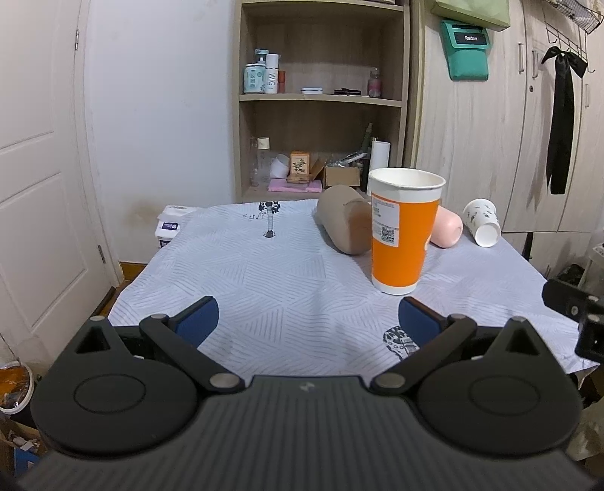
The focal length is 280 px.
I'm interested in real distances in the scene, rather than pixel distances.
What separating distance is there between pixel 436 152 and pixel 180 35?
1.083 m

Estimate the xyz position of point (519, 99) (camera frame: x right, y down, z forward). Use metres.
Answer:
(0.659, -0.410, 0.608)

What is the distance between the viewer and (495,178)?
730 millimetres

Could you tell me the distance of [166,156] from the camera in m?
1.100

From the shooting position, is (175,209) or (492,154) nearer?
(492,154)

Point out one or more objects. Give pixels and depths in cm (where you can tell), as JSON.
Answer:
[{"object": "wooden shelf", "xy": [321, 98], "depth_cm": 72.3}, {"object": "white tablecloth", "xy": [264, 272], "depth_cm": 34.9}, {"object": "white door", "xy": [38, 170]}, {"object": "tissue pack", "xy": [168, 228], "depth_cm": 92.5}, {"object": "small white patterned paper cup", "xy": [481, 223], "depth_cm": 42.3}, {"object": "pink cup", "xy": [447, 226], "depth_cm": 40.3}]

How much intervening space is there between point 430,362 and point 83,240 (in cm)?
148.4

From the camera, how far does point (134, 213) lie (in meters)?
1.214

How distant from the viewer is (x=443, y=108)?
0.649 metres

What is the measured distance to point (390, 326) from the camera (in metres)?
0.266

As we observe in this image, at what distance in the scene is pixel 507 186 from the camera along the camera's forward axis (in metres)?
0.739

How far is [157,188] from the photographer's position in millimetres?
1164

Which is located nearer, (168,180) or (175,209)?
(175,209)

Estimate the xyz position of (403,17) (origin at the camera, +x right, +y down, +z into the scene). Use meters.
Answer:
(0.277, -0.609, 0.591)

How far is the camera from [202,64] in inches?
36.92

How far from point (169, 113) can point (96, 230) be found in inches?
27.81

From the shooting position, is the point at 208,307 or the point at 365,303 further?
the point at 365,303

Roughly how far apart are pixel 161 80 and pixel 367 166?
925 mm
